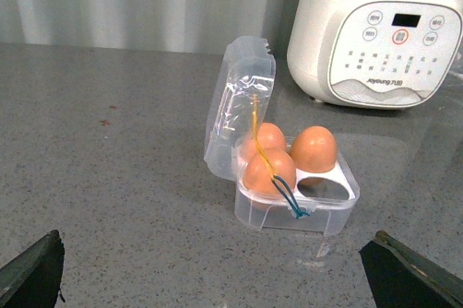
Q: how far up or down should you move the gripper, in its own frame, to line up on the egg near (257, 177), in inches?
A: 3.4in down
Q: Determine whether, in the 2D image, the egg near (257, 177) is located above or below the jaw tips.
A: above
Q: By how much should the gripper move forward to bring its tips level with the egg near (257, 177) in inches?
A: 6.9in
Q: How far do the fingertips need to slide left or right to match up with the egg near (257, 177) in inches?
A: 2.1in to the right
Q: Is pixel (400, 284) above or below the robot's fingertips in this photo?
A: below
